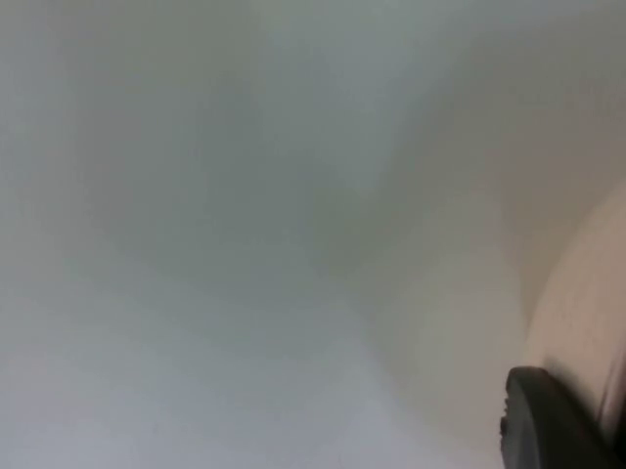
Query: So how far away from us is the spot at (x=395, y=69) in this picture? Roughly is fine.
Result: Looks like 16 centimetres.
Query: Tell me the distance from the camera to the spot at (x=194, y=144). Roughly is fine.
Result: Approximately 16 centimetres.
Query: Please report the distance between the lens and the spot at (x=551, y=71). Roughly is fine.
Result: 16 centimetres or so.
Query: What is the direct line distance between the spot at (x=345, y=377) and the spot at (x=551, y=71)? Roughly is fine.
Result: Close to 10 centimetres.
